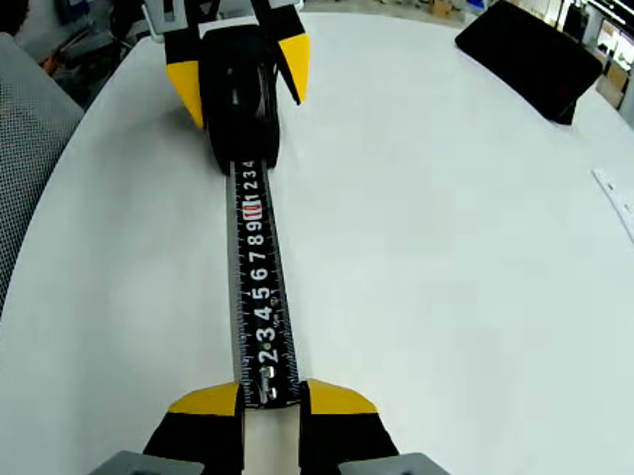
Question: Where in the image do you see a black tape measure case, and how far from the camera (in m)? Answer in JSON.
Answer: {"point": [242, 81], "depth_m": 0.171}

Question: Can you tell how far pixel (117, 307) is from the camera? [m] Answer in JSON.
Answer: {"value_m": 0.132}

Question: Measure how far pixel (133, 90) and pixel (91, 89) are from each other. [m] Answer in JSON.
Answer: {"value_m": 1.224}

